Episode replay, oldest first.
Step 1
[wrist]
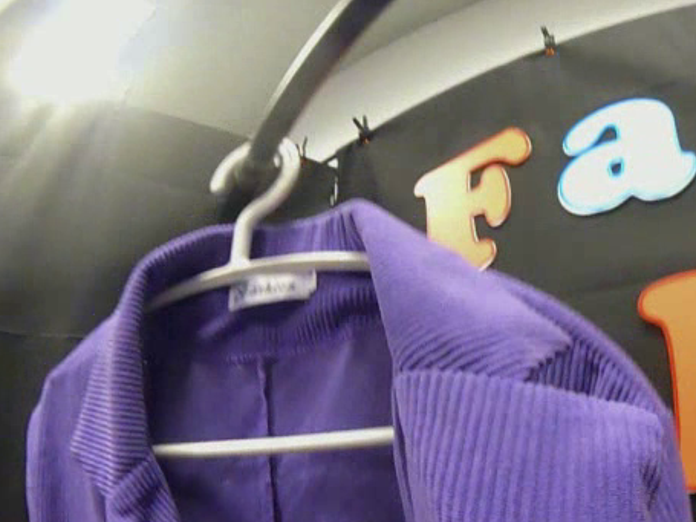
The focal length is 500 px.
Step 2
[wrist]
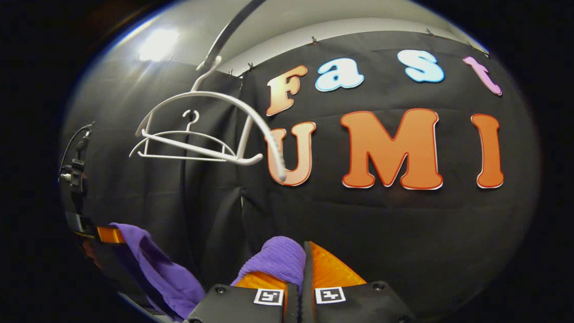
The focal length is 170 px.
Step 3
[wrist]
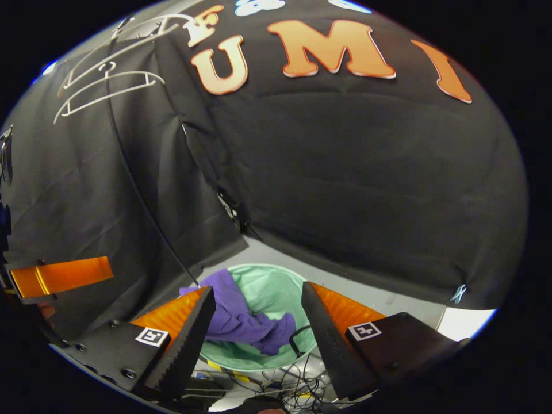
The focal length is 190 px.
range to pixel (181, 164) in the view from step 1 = 1.247m
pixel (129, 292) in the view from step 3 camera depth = 0.784m
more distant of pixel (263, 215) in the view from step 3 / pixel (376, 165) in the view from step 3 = Pixel (263, 215) in the view from step 3
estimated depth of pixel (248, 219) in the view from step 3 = 1.153m
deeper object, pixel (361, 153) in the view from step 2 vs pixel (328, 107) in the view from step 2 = Pixel (328, 107) in the view from step 2
